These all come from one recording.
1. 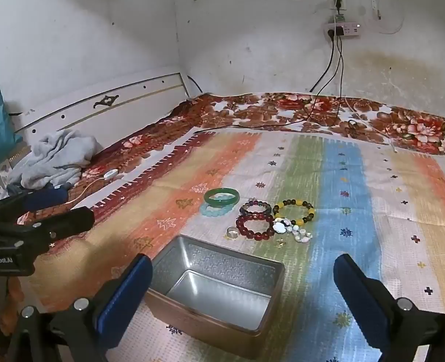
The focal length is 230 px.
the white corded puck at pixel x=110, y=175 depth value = 61.9 cm
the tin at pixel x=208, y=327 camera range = 18.1 cm
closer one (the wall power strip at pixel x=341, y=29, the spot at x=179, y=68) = the wall power strip at pixel x=341, y=29
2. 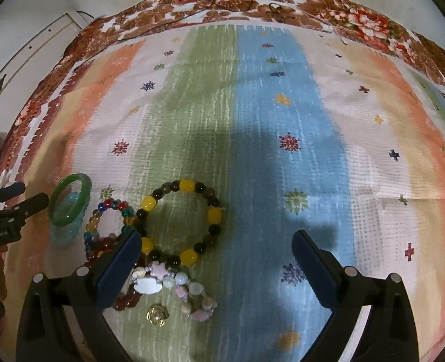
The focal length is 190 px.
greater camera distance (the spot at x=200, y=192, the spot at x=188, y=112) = the spot at x=188, y=112
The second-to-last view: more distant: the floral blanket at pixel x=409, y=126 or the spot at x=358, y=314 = the floral blanket at pixel x=409, y=126
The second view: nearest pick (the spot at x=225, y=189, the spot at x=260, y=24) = the spot at x=225, y=189
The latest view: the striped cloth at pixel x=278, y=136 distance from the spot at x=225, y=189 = 7.7 cm
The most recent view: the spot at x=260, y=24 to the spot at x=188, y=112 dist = 33.6 cm
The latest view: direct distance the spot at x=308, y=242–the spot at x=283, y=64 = 26.2 cm
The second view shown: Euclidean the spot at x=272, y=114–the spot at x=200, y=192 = 11.5 cm
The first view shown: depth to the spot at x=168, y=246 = 26.7 cm
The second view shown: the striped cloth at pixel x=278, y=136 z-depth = 17.9 cm
